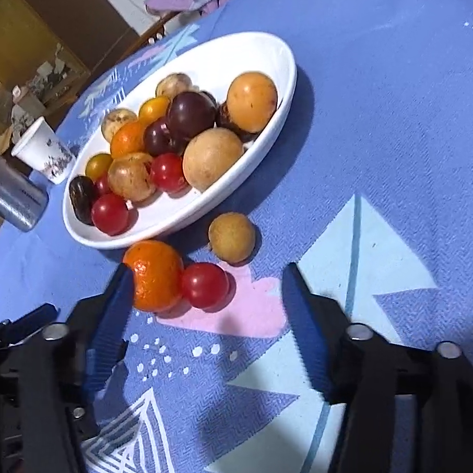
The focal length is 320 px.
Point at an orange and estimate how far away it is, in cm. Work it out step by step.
Location: (156, 264)
Edges: (146, 240), (164, 310)
Size in the image = √((164 - 146)² + (310 - 240)²) = 72 px
Physical size ≈ 4.2 cm
Distance from the camera = focal length · physical size / size in the image = 320 · 4.2 / 72 = 18.7 cm
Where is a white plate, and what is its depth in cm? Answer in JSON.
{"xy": [211, 64], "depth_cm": 33.6}
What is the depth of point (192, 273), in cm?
17.3
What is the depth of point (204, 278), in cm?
17.0
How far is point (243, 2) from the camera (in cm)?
45.5
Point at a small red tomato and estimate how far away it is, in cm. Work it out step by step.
Location: (205, 285)
Edges: (179, 285), (229, 285)
Size in the image = 229 - 179 = 50 px
Physical size ≈ 2.8 cm
Distance from the camera = focal length · physical size / size in the image = 320 · 2.8 / 50 = 17.9 cm
